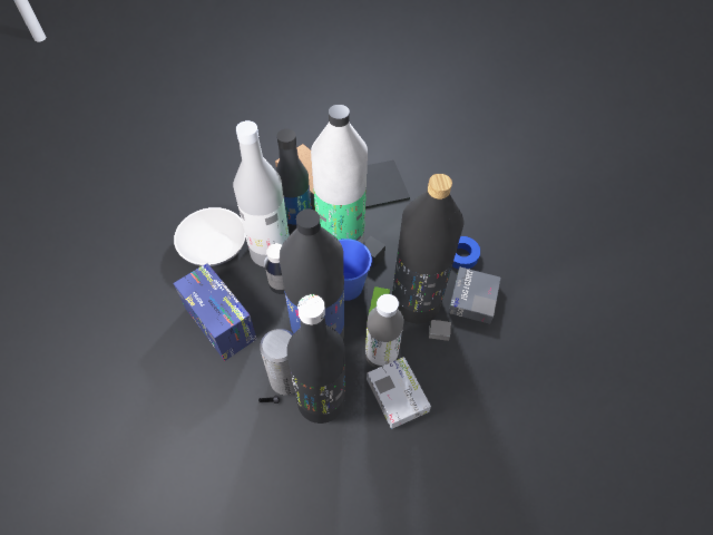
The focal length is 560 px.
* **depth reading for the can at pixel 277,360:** 0.785 meters.
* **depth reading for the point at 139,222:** 1.082 meters.
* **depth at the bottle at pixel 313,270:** 0.731 meters.
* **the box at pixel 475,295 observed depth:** 0.970 meters.
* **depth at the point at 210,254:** 1.038 meters.
